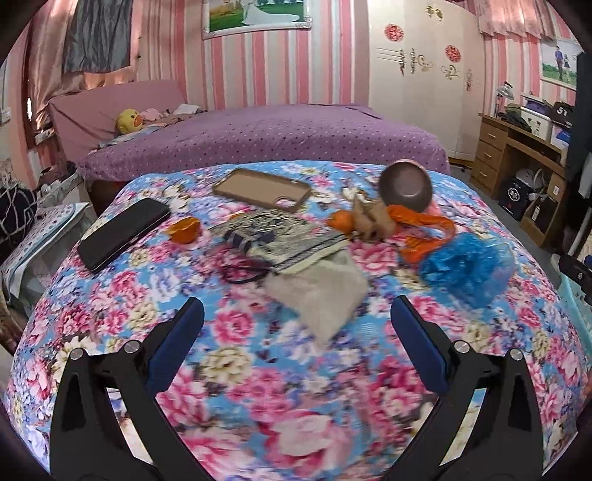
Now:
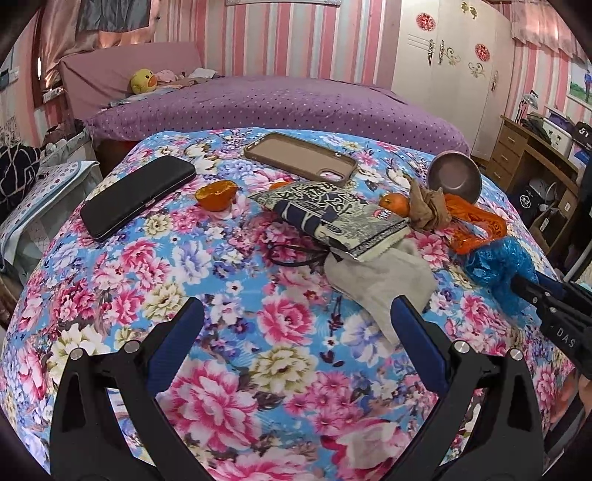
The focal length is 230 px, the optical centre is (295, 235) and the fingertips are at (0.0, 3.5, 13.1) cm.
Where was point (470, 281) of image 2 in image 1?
[421, 282]
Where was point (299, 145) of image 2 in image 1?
[260, 178]
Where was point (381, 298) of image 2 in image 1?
[313, 304]
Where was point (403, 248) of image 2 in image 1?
[338, 259]
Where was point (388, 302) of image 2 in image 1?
[318, 308]
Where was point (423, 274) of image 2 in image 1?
[352, 280]
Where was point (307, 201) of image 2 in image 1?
[250, 228]
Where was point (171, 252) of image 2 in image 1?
[149, 278]
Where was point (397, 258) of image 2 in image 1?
[327, 269]
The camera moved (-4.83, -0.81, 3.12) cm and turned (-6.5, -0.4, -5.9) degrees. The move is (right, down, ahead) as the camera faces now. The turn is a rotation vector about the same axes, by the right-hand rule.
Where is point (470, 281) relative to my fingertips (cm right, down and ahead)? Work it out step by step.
In image 1: (421, 282)
Lens distortion: too large to triangulate
Depth by eye: about 16.8 cm
Right of the camera: about 16.6 cm
Down from the camera: about 4.3 cm
From the fingertips = (right, down, depth) - fingertips = (16.6, 4.3, 16.8) - (0.0, 3.5, 13.1) = (16.6, 0.8, 3.7) cm
Between the fingers? no
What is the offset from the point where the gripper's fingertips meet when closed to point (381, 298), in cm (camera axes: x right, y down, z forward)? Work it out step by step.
In image 1: (313, 304)
Lens distortion: too large to triangulate
Depth by eye: about 14.2 cm
Right of the camera: about 5.8 cm
Down from the camera: about 4.2 cm
From the fingertips = (right, down, depth) - fingertips = (5.8, 4.2, 14.2) - (0.0, 3.5, 13.1) = (5.8, 0.7, 1.1) cm
Between the fingers? no
